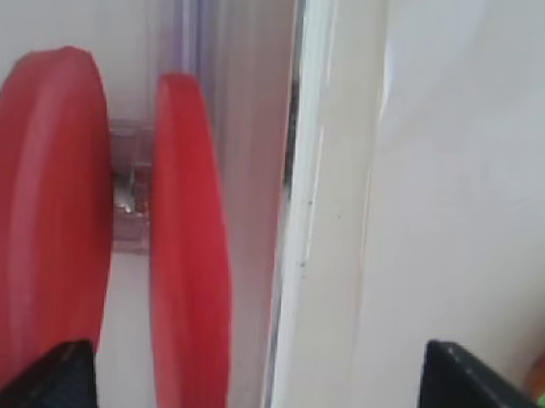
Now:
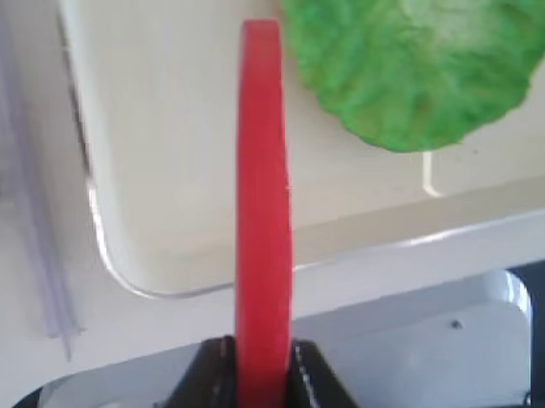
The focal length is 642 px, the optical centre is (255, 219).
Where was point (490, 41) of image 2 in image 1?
out of view
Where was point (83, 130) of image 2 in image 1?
out of view
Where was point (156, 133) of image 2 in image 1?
out of view
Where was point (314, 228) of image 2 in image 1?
out of view
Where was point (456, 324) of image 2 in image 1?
out of view
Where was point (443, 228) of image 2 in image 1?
out of view
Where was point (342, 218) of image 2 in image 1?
out of view
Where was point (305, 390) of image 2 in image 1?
on the gripper
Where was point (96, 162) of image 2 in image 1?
out of view
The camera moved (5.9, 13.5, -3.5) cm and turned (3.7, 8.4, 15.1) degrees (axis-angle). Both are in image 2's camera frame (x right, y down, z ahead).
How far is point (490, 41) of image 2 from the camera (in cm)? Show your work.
Match in image 1: out of view, so can't triangulate
Depth ~ 26.1 cm
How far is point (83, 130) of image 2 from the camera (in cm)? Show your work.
Match in image 1: out of view, so can't triangulate
Depth ~ 25.0 cm
